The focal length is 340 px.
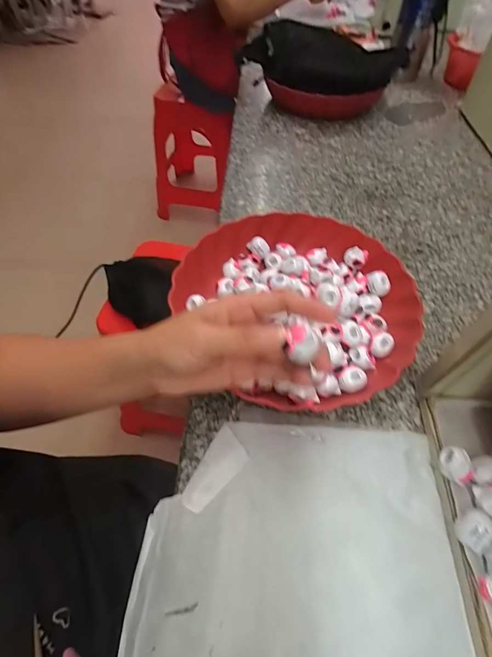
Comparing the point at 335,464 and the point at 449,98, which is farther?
the point at 449,98

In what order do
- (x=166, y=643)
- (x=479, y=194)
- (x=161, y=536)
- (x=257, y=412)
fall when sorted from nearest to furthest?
1. (x=166, y=643)
2. (x=161, y=536)
3. (x=257, y=412)
4. (x=479, y=194)

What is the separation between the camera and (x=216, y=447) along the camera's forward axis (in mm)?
291

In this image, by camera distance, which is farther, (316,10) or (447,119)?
(316,10)

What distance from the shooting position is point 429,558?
9.93 inches

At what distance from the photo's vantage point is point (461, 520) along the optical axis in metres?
0.245

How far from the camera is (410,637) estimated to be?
0.231m

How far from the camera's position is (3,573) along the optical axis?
213mm

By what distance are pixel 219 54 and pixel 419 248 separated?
4.314 feet

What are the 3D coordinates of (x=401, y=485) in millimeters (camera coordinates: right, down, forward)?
(126, 127, 277)

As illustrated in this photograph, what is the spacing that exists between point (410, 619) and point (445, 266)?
1.223ft

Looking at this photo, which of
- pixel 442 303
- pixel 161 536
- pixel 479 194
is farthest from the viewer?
pixel 479 194

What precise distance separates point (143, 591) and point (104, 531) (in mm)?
92

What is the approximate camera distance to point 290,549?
25.2cm

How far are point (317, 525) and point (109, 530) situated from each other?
195mm

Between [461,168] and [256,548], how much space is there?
64.7cm

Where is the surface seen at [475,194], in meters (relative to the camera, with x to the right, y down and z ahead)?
(0.354, -0.206, 0.528)

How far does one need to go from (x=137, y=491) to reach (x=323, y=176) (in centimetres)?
52.0

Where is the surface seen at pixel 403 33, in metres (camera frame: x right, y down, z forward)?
(0.337, -0.631, 0.731)

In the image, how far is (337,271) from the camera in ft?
1.313

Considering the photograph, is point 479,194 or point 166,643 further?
point 479,194

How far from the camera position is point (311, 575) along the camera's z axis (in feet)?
0.802

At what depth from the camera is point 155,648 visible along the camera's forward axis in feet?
0.738
